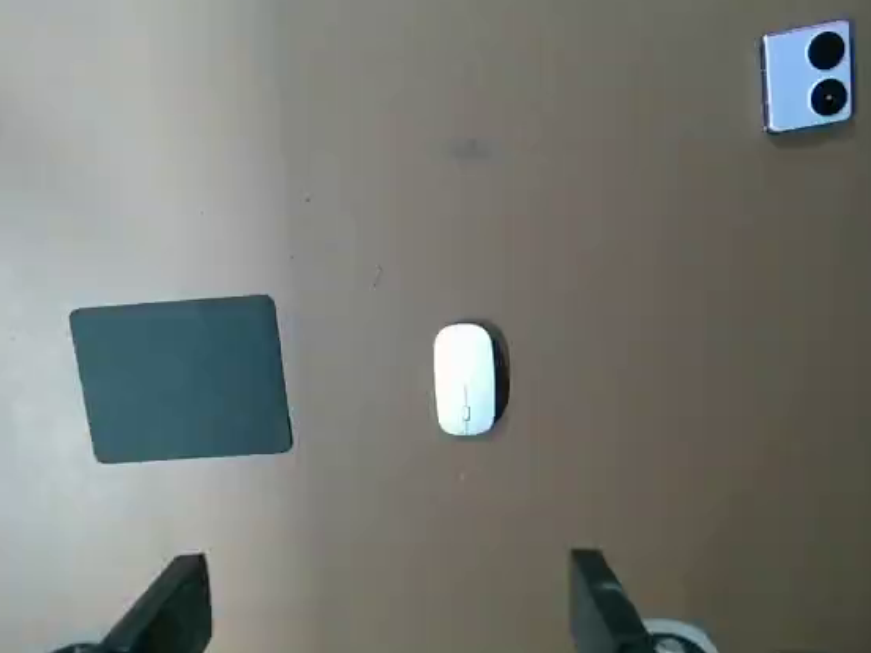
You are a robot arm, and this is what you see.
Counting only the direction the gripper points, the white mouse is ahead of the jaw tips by 43.9 cm.
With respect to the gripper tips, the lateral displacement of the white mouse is 4.1 cm right.
